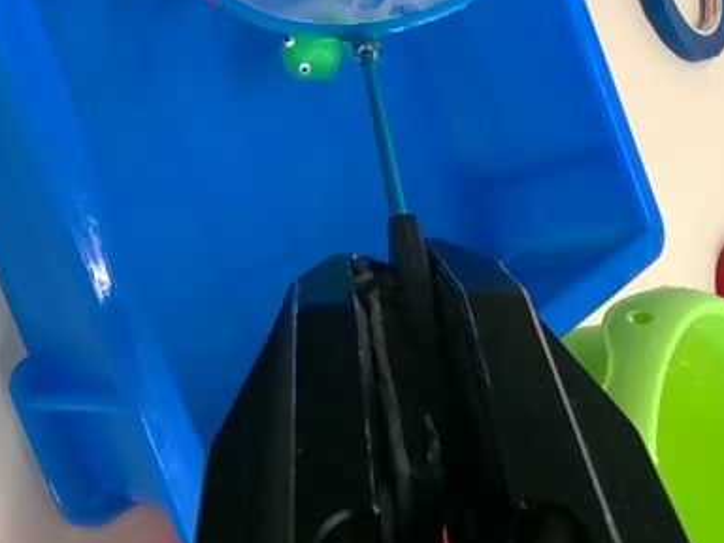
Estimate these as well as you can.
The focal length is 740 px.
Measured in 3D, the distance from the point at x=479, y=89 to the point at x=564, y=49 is 4 centimeters.
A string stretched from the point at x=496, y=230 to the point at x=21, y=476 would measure 19 centimeters.
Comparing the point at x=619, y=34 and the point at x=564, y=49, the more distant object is the point at x=619, y=34.
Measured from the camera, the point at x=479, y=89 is 27 centimeters away.
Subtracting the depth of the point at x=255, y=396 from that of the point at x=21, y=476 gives 12 centimeters.
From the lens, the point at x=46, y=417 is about 18 centimeters away.
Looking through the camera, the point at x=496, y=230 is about 29 centimeters away.
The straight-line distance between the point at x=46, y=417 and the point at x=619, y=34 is 38 centimeters.
